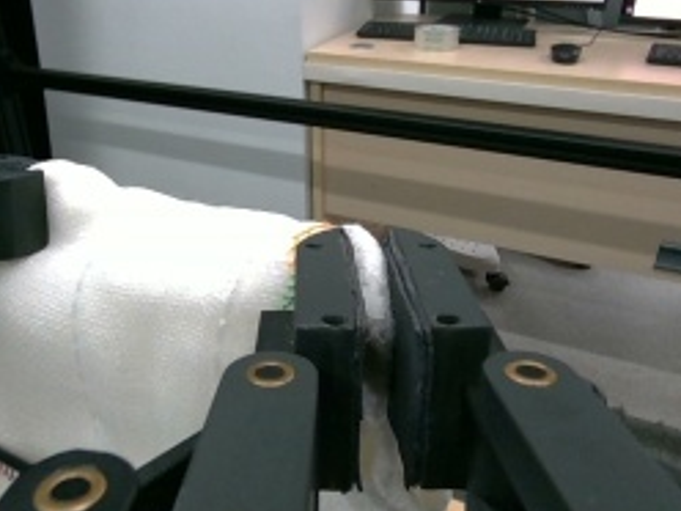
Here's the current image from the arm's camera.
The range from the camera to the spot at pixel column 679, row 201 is 1.2 m.
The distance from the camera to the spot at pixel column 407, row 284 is 0.1 m.
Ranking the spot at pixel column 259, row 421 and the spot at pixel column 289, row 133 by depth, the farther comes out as the spot at pixel column 289, row 133.
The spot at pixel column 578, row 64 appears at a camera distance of 1.2 m.
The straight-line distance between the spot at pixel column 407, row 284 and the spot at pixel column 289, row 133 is 1.4 m.
